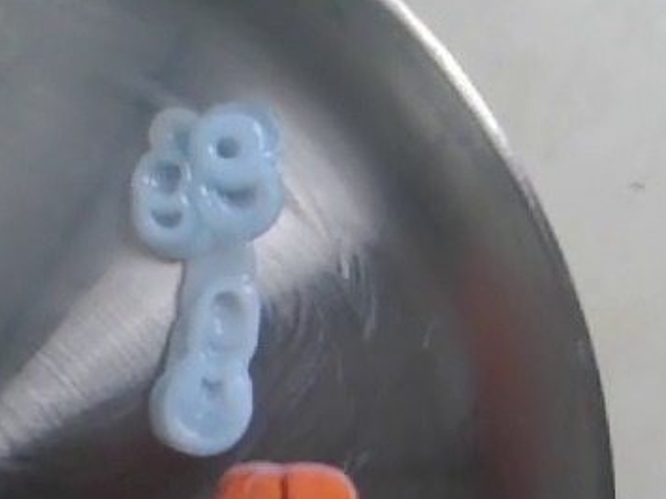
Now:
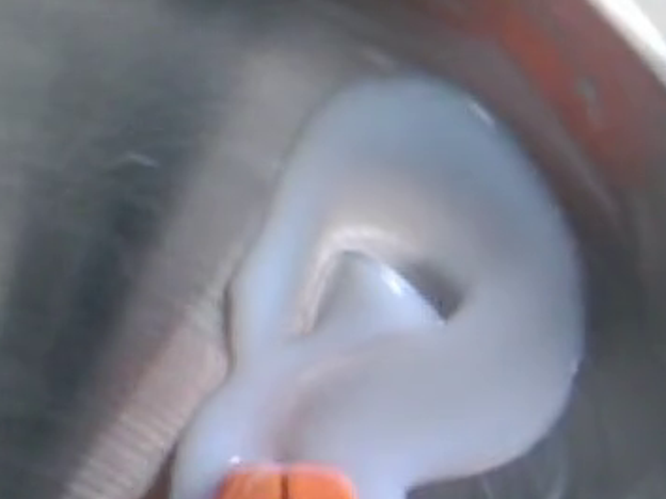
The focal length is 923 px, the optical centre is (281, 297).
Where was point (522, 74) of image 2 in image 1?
[307, 13]
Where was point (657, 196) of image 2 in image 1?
[412, 95]
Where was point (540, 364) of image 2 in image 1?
[347, 217]
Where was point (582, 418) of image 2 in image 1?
[384, 259]
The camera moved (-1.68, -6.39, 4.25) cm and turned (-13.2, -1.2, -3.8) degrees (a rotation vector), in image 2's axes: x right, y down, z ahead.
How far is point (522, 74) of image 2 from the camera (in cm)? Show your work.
Same point in image 1: (307, 13)
Lens distortion: small
Without the rotation = (307, 13) rotated by (13.2, 1.2, 3.8) degrees = (359, -239)
Parallax in y = -239 − 74 = -313 px
Pixels from centre = -239 − 297 = -536 px
Depth = (focal length × move down − pixels from centre × move ahead) ÷ parallax = (923 × (-6.39) − (-536) × 4.25) ÷ (-313) = (-5897.97 − (-2278)) ÷ (-313) = -3619.97 ÷ (-313) = 11.6 cm
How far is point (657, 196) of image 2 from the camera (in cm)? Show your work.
Same point in image 1: (412, 95)
Lens distortion: small
Without the rotation = (412, 95) rotated by (13.2, 1.2, 3.8) degrees = (465, -134)
Parallax in y = -134 − 196 = -330 px
Pixels from centre = -134 − 297 = -431 px
Depth = (focal length × move down − pixels from centre × move ahead) ÷ parallax = (923 × (-6.39) − (-431) × 4.25) ÷ (-330) = (-5897.97 − (-1831.75)) ÷ (-330) = -4066.22 ÷ (-330) = 12.3 cm
